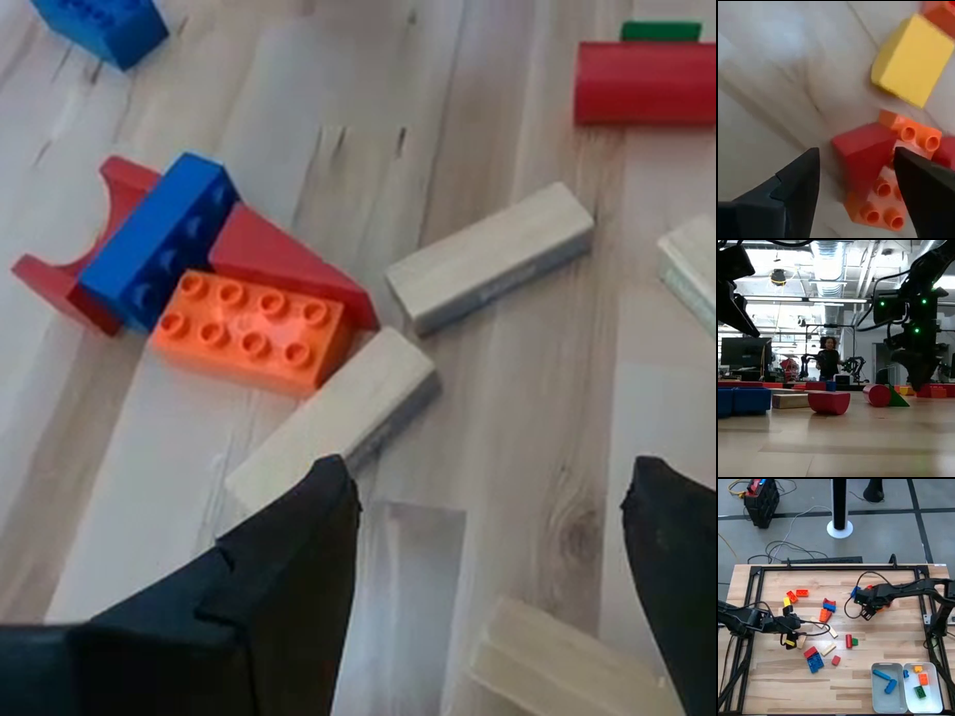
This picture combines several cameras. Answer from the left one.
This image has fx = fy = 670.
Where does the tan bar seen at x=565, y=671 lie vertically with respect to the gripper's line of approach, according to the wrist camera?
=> Down 3.4 inches
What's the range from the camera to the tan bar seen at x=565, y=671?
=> 7.3 inches
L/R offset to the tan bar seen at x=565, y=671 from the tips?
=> Right 1.1 inches
